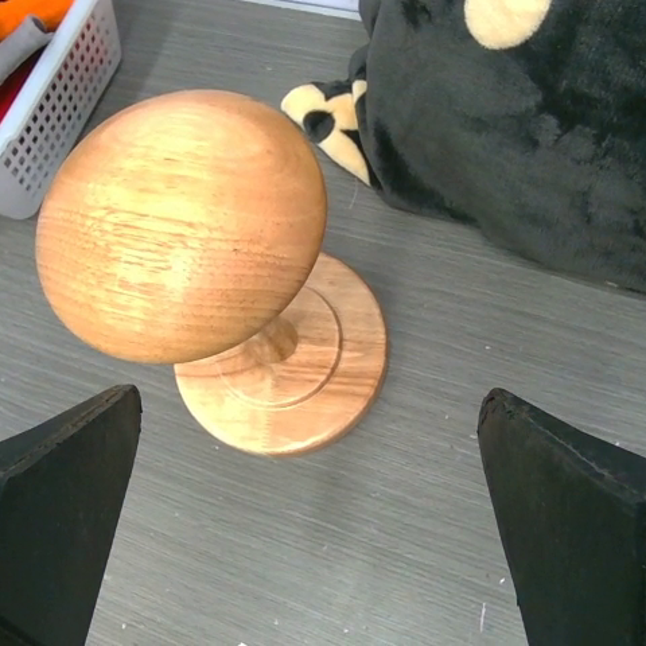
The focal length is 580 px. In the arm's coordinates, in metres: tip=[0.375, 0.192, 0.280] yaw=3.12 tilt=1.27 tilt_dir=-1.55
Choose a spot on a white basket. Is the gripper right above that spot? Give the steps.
White basket: at (3, 185)
Where the gripper would land: (367, 506)
Gap right in the picture ~ -0.264 m
Gap up in the picture ~ 0.233 m
Picture right, in the arm's axes = (cos(yaw), sin(yaw)) = (cos(3.12), sin(3.12)) = (-1.000, 0.022)
Picture up, in the arm's axes = (-sin(yaw), cos(yaw)) = (-0.022, -1.000)
Move = gap right * picture right + gap up * picture up = -0.264 * (-1.000, 0.022) + 0.233 * (-0.022, -1.000) = (0.259, -0.239) m
Target = tip + move = (0.375, 0.192) + (0.259, -0.239) = (0.634, -0.047) m
Length of the move = sqrt(0.259**2 + (-0.239)**2) = 0.352 m
Lined up (within 0.02 m)? 0.352 >= 0.02, so no
